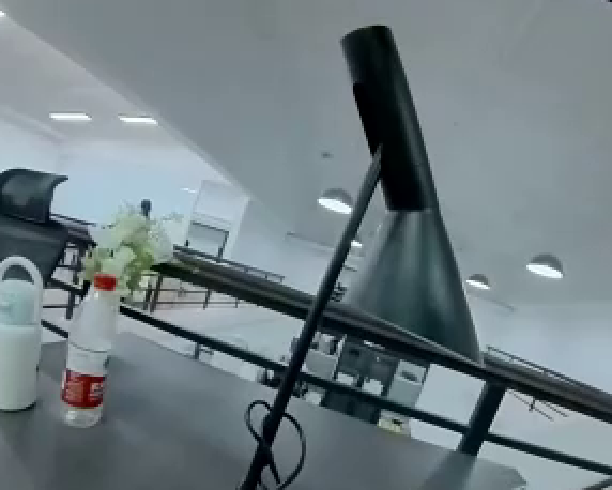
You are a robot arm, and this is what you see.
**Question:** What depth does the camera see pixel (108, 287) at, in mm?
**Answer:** 417 millimeters

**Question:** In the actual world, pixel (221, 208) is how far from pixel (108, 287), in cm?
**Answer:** 537.9 centimeters

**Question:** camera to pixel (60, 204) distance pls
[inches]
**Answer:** 193.1 inches

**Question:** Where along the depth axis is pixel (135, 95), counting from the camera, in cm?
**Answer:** 267.3 centimeters

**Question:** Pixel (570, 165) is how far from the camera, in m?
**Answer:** 3.112 meters

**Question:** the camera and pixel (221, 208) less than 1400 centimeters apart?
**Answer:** yes

